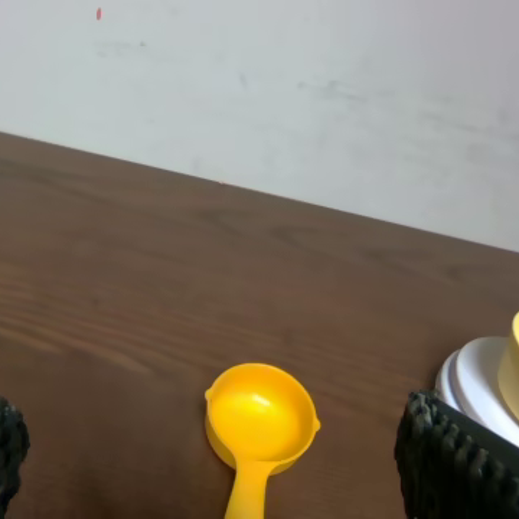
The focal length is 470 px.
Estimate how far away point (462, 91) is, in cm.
53.6
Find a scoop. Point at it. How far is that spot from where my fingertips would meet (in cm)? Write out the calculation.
Where the fingertips would meet: pixel (210, 425), depth ≈ 9.5 cm
Scoop: pixel (258, 423), depth ≈ 29.2 cm
Ahead = object depth - fingertip depth = 29.2 - 9.5 = 19.7 cm
Right of the fingertips ≈ 2.8 cm
Down from the fingertips ≈ 6.8 cm
Straight-line distance = √(ahead² + right² + down²) = √(19.7² + 2.8² + 6.8²) = 21.0 cm
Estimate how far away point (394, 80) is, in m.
0.54
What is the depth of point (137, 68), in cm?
55.5
